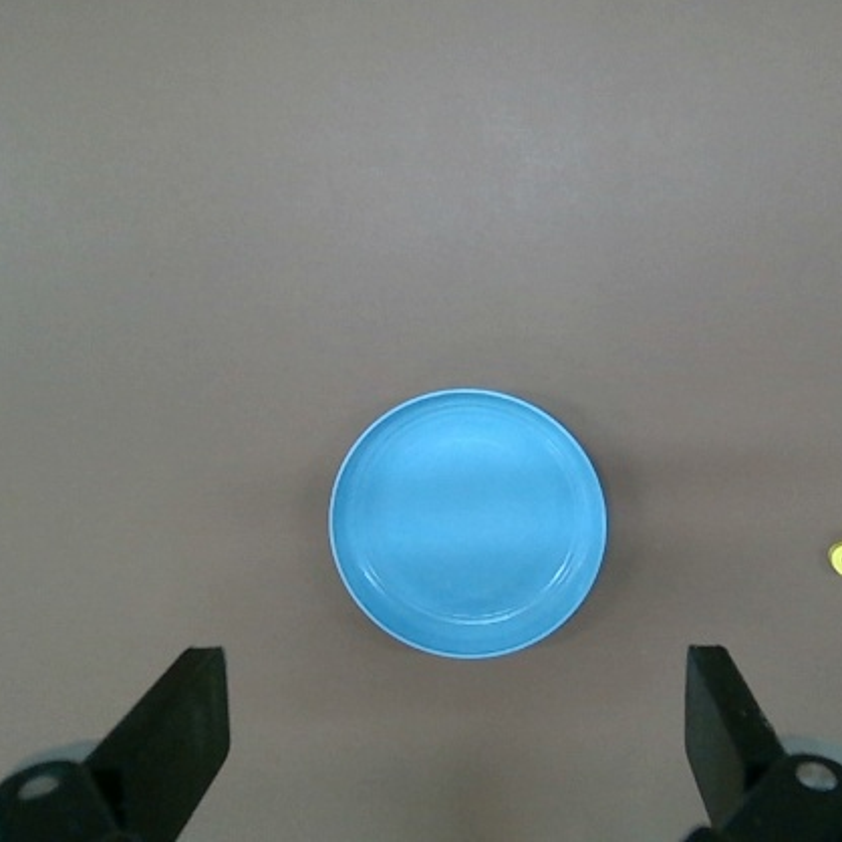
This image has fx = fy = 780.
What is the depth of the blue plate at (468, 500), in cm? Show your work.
Actual size ≈ 19.7 cm
Opposite edges: (331, 523), (605, 523)
Size in pixels = 605 − 331 = 274 px
Depth = focal length × actual size ÷ size in pixels = 780 × 19.7 ÷ 274 = 56.1 cm
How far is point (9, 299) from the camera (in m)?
0.572
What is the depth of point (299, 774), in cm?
60.5
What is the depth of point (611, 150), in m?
0.548
